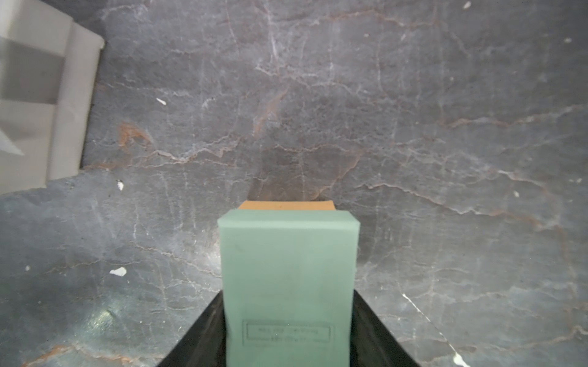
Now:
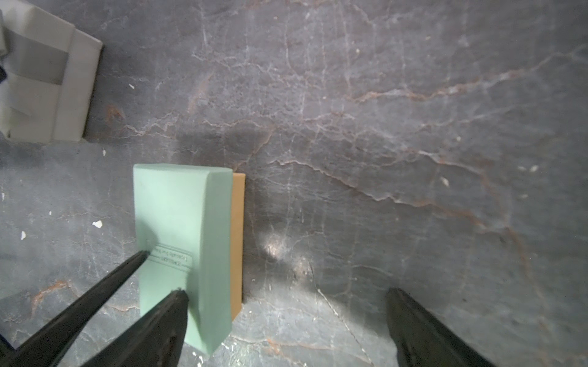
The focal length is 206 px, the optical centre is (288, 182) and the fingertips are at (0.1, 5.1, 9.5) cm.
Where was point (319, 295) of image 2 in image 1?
[404, 299]
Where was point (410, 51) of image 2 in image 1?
[499, 82]
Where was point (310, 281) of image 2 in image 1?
[396, 289]
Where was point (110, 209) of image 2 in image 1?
[138, 253]
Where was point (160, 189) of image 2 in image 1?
[270, 251]
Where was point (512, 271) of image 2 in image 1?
[555, 255]
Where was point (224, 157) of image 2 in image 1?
[302, 183]
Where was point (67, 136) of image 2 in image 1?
[65, 172]
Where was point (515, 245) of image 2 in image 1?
[560, 237]
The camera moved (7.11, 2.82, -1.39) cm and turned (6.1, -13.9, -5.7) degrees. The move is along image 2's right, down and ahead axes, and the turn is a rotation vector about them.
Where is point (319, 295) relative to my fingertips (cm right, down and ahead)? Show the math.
In image 1: (404, 299)
Lens distortion: small
Without the rotation = (404, 299) rotated by (-6.1, 13.9, 5.7) degrees = (478, 375)
Shift in x = 478 - 319 = 159 px
Pixels from centre = 478 - 288 = 190 px
Depth = (focal length * move right - pixels from centre * move ahead) / shift = (206 * 7.11 - 190 * (-1.39)) / 159 = (1464.66 - (-264.1)) / 159 = 1728.76 / 159 = 10.9 cm
Right of the camera ≈ 1.6 cm
Down from the camera ≈ 5.6 cm
Offset = (right, down, depth) - fingertips = (1.6, 5.6, 10.9) - (0.1, 5.1, 9.5) = (1.5, 0.5, 1.4) cm
Between the fingers? maybe
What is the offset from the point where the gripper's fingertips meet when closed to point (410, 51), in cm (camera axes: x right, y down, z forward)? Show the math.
In image 1: (499, 82)
Lens distortion: small
Without the rotation = (499, 82) rotated by (-6.1, 13.9, 5.7) degrees = (634, 107)
Shift in x = 634 - 410 = 224 px
Pixels from centre = 634 - 288 = 346 px
Depth = (focal length * move right - pixels from centre * move ahead) / shift = (206 * 7.11 - 346 * (-1.39)) / 224 = (1464.66 - (-480.94)) / 224 = 1945.6 / 224 = 8.7 cm
Right of the camera ≈ 5.2 cm
Down from the camera ≈ -5.2 cm
Offset = (right, down, depth) - fingertips = (5.2, -5.2, 8.7) - (0.1, 5.1, 9.5) = (5.1, -10.3, -0.8) cm
Between the fingers? no
